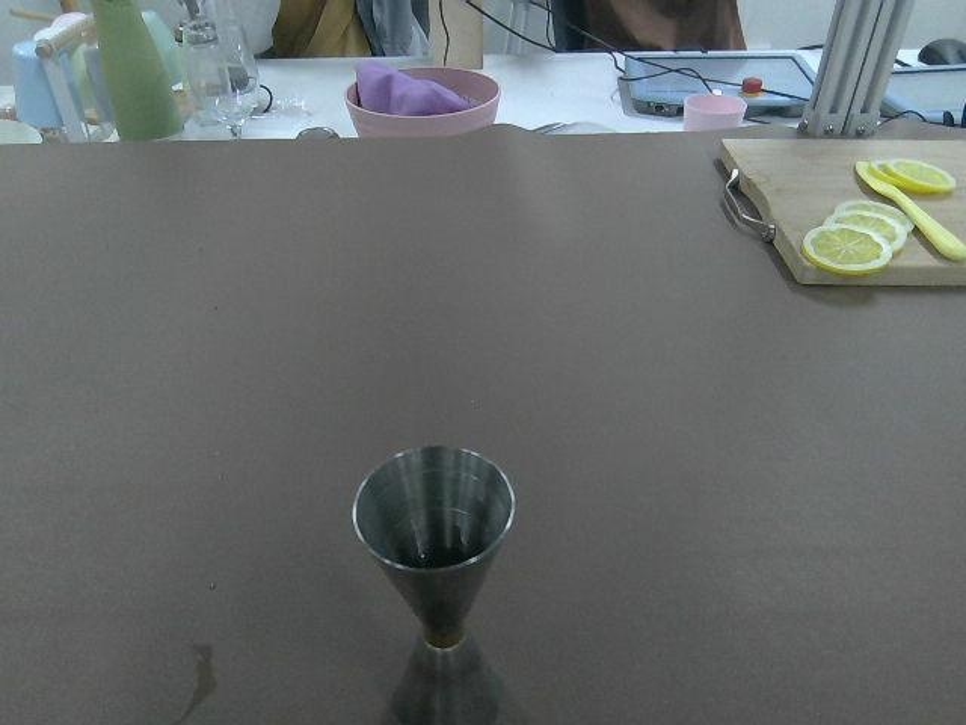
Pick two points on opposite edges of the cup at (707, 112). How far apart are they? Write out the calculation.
Physical size ≈ 7.1 cm
Edge pixels: (684, 112), (744, 112)
Size in the image = 744 - 684 = 60 px
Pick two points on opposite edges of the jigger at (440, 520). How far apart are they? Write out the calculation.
Physical size ≈ 4.7 cm
Edge pixels: (397, 453), (480, 581)
Size in the image = √((480 - 397)² + (581 - 453)²) = 153 px
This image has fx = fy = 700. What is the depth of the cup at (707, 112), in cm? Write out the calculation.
Distance = focal length × physical size / size in the image = 700 × 7.1 / 60 = 82.8 cm
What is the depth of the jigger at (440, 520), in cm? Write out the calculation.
Distance = focal length × physical size / size in the image = 700 × 4.7 / 153 = 21.5 cm
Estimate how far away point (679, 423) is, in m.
0.40
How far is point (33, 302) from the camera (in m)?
0.50
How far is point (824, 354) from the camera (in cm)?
44.6
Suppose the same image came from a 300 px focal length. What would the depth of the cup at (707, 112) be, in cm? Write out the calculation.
Distance = focal length × physical size / size in the image = 300 × 7.1 / 60 = 35.5 cm
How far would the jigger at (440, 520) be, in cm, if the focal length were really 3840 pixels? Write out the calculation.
Distance = focal length × physical size / size in the image = 3840 × 4.7 / 153 = 118.0 cm
